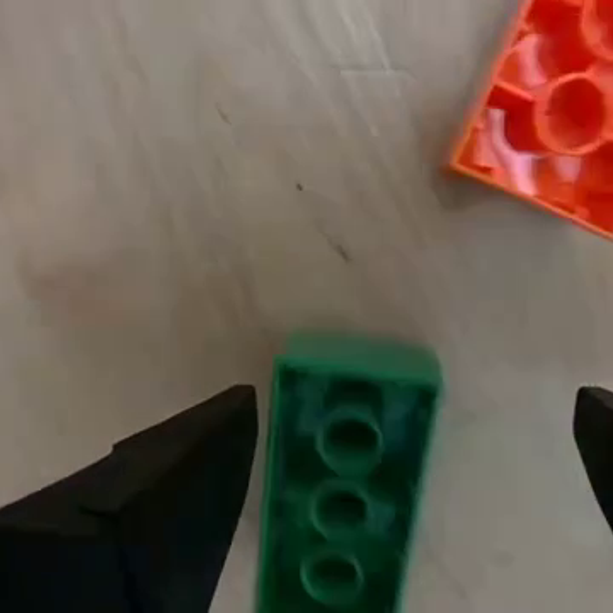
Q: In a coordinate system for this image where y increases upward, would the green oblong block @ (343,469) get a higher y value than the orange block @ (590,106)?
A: No
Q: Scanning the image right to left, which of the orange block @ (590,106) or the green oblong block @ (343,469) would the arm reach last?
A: The green oblong block
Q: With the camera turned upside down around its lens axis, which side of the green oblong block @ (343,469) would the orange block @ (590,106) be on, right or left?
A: Left
